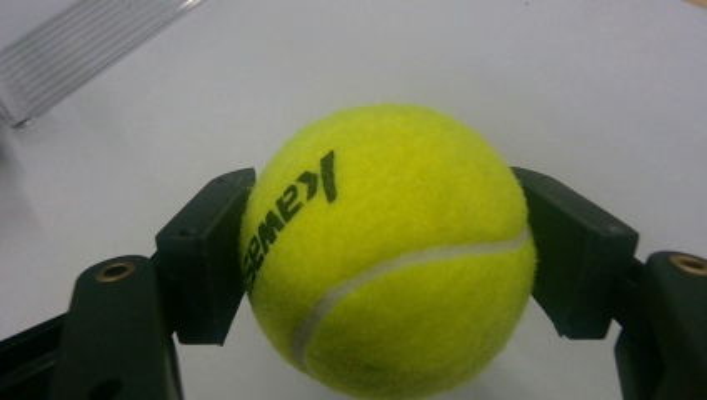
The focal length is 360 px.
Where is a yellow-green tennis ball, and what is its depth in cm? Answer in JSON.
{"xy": [389, 254], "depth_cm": 6.1}
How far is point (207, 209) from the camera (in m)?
0.080
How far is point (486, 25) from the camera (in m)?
0.239
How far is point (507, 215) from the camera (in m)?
0.071
